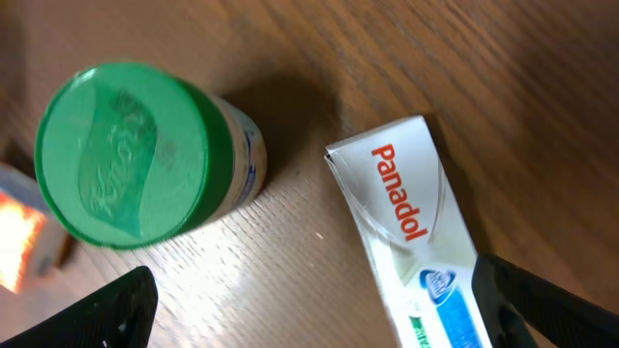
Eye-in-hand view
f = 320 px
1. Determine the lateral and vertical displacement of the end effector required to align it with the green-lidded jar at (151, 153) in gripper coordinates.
Shift 5.3 centimetres left and 3.3 centimetres up.
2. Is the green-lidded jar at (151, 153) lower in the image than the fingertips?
Nope.
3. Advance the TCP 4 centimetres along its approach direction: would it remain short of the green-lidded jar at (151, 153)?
Nope
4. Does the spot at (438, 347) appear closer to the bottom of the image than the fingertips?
Yep.
